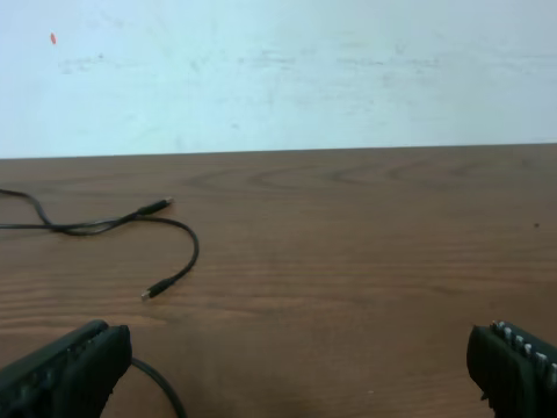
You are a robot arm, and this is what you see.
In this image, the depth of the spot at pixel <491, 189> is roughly 52.1 cm.
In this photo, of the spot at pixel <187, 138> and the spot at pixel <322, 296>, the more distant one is the spot at pixel <187, 138>.
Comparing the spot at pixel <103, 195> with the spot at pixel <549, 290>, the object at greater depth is the spot at pixel <103, 195>.
